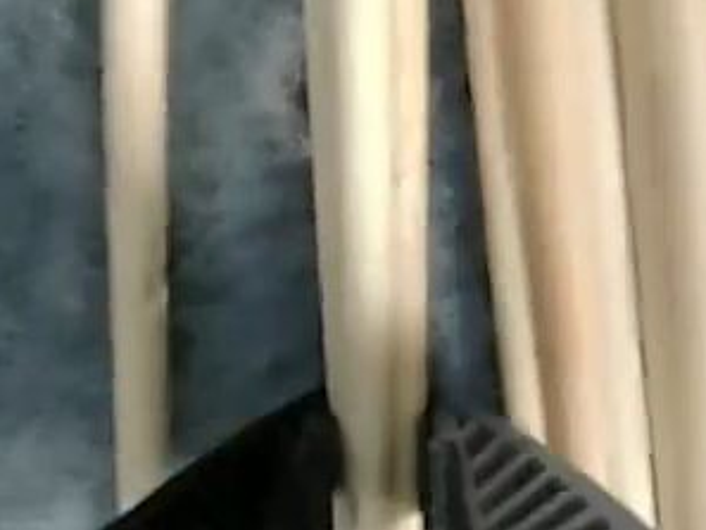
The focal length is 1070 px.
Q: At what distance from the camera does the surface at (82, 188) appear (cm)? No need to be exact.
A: 11 cm
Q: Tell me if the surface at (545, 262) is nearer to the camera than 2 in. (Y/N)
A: N
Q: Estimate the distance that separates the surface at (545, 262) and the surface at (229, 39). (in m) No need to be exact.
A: 0.04 m
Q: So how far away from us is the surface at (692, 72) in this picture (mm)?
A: 99 mm
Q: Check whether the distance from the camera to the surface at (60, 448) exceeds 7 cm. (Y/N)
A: Y
